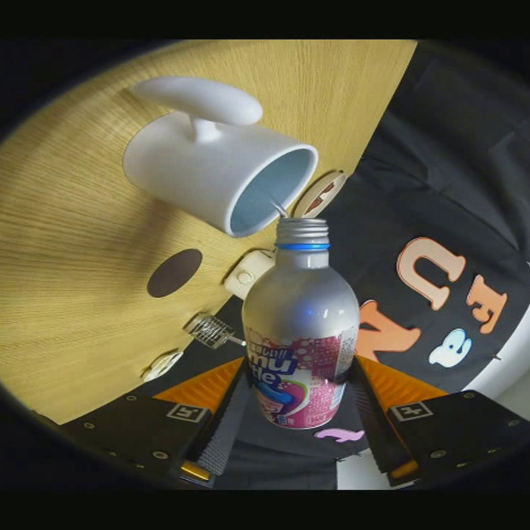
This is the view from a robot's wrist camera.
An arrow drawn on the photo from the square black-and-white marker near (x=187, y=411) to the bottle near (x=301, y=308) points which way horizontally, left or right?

Right.

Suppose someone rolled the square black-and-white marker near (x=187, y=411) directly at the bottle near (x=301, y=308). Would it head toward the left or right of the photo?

Right.

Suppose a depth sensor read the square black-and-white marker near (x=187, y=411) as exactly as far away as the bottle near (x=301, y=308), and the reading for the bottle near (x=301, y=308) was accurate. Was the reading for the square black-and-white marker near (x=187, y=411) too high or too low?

Too high.

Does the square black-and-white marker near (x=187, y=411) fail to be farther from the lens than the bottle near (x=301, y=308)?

Yes.

